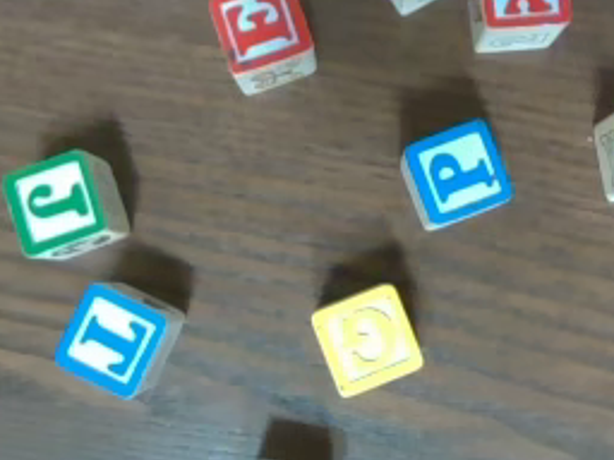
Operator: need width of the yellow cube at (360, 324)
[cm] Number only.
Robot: 3.0
